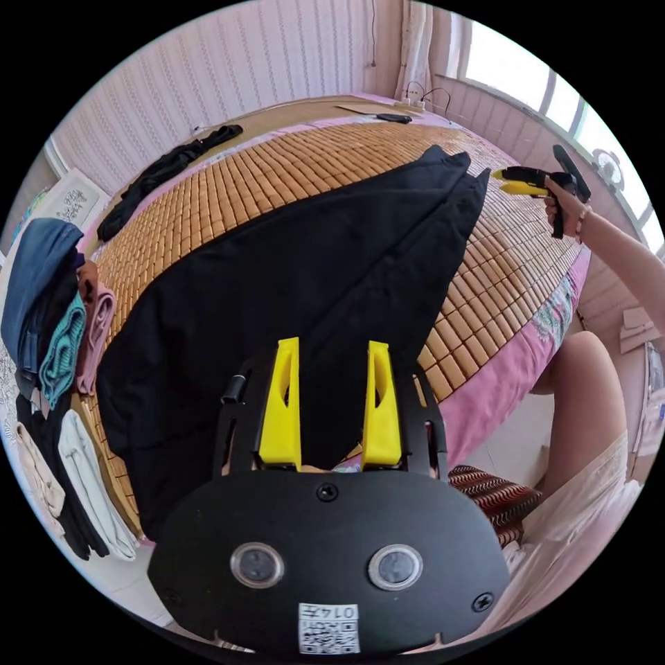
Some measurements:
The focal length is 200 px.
Input: which is deeper the surface at (317, 422) or the surface at (246, 259)
Output: The surface at (246, 259).
Input: Which one is deeper in the image, the surface at (456, 373) or the surface at (407, 462)?
Output: The surface at (456, 373).
Input: Is the camera more than 7 centimeters away from the surface at (192, 431)?
Output: Yes.
Input: Along the viewing direction, how far away is the surface at (454, 462)?
Output: About 18.4 centimeters.
Input: How far is the surface at (317, 422) from the surface at (481, 376)?
Output: About 20.0 centimeters.
Input: how far is it the surface at (192, 431) to the surface at (454, 462)
Output: About 30.9 centimeters.
Input: Is the surface at (481, 376) out past 30 centimeters from the camera?
Output: No.
